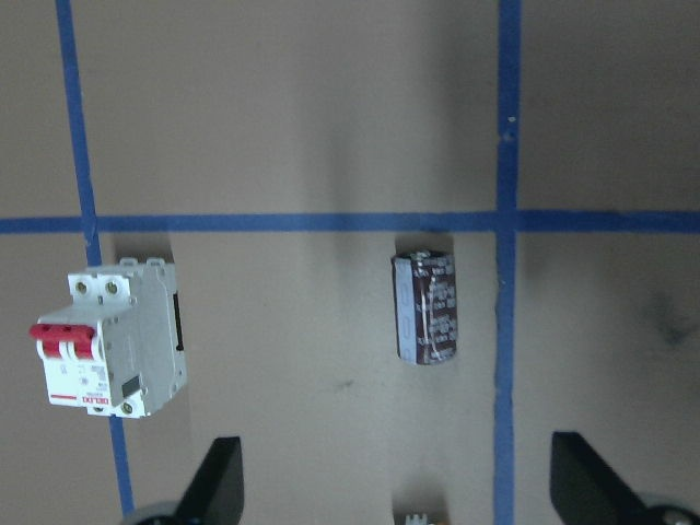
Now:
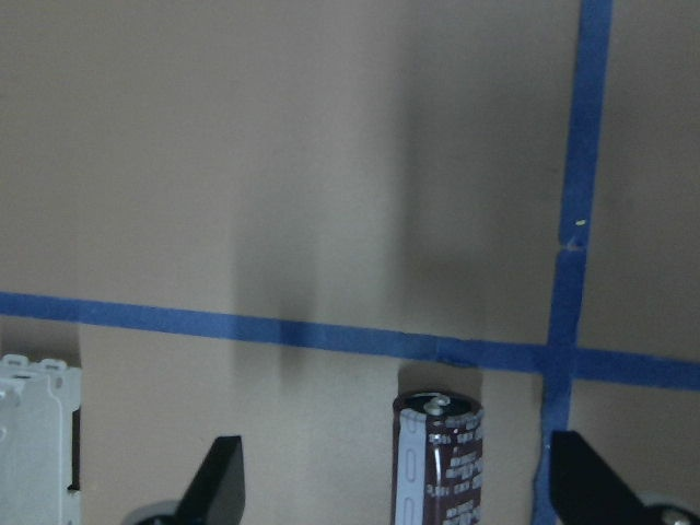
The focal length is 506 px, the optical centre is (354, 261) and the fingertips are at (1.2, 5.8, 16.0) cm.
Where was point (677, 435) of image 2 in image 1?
[591, 264]
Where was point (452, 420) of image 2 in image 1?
[428, 260]
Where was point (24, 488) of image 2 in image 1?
[151, 341]
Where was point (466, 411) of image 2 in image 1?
[439, 256]
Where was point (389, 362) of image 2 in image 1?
[388, 235]
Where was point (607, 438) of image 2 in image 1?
[543, 271]
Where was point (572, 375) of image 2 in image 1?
[515, 230]
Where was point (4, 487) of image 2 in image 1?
[140, 339]
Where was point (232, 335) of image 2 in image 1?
[276, 228]
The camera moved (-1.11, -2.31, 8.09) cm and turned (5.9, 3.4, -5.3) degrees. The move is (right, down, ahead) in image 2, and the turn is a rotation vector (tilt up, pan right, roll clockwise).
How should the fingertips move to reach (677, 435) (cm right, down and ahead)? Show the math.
Same point in image 1: (591, 264)
Lens distortion: small
Without the rotation = (591, 264) rotated by (-5.9, -3.4, 5.3) degrees = (553, 336)
Shift in x = 553 - 677 = -124 px
Pixels from centre = 553 - 354 = 199 px
Depth = (focal length · move right - pixels from centre · move ahead) / shift = (506 · (-1.11) - 199 · 8.09) / (-124) = (-561.66 - 1609.91) / (-124) = -2171.57 / (-124) = 17.5 cm
Right of the camera = (x - centre x) · depth / focal length = (677 - 354) · 17.5 / 506 = 11.2 cm
Down from the camera = (y - centre y) · depth / focal length = (435 - 261) · 17.5 / 506 = 6.0 cm
From the fingertips = (right, down, depth) - fingertips = (11.2, 6.0, 17.5) - (1.2, 5.8, 16.0) = (10.0, 0.2, 1.5) cm
Between the fingers? no
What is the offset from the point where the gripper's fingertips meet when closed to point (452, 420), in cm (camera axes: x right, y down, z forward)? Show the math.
Same point in image 1: (428, 260)
Lens distortion: small
Without the rotation = (428, 260) rotated by (-5.9, -3.4, 5.3) degrees = (395, 318)
Shift in y = 318 - 420 = -102 px
Pixels from centre = 318 - 261 = 57 px
Depth = (focal length · move down - pixels from centre · move ahead) / shift = (506 · (-2.31) - 57 · 8.09) / (-102) = (-1168.86 - 461.13) / (-102) = -1629.99 / (-102) = 16.0 cm
Right of the camera = (x - centre x) · depth / focal length = (452 - 354) · 16.0 / 506 = 3.1 cm
Down from the camera = (y - centre y) · depth / focal length = (420 - 261) · 16.0 / 506 = 5.0 cm
From the fingertips = (right, down, depth) - fingertips = (3.1, 5.0, 16.0) - (1.2, 5.8, 16.0) = (1.9, -0.8, 0.0) cm
Between the fingers? yes
